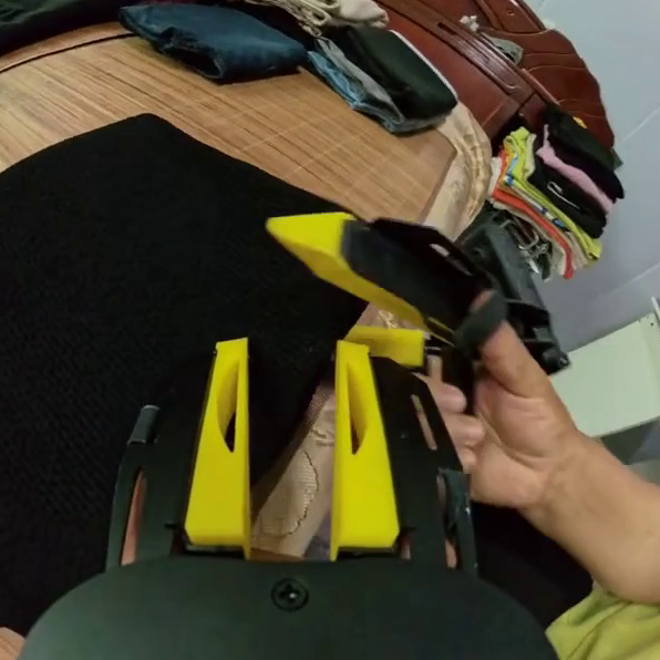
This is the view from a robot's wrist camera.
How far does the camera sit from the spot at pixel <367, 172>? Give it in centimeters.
58.2 cm.

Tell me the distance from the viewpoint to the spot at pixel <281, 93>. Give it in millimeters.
611 mm.

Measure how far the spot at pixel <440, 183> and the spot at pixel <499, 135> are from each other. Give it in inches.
27.1 in.

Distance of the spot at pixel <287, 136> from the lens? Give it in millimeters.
521 mm.

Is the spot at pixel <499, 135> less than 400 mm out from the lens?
No.

